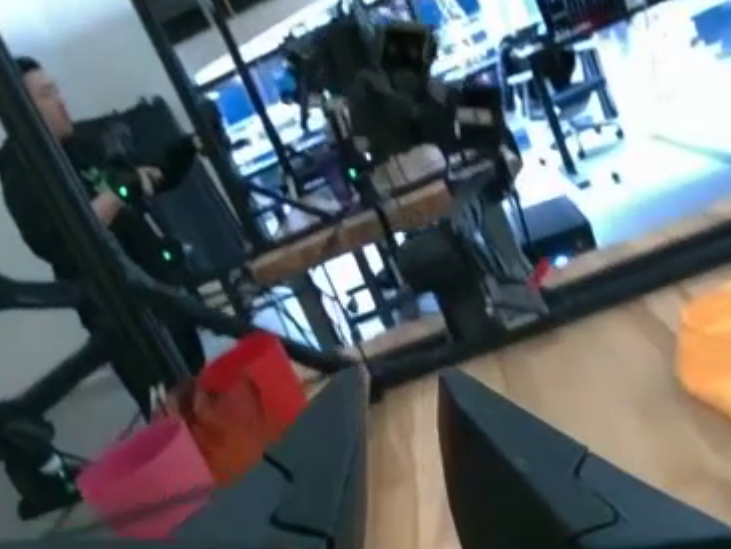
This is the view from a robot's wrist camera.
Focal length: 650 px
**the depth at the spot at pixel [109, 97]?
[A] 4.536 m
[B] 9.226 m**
[A] 4.536 m

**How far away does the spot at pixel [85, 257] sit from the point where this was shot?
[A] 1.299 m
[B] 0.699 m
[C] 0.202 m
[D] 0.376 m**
[B] 0.699 m

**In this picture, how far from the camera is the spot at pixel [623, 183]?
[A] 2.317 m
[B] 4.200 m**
[B] 4.200 m

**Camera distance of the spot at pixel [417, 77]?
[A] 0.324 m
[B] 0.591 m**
[B] 0.591 m

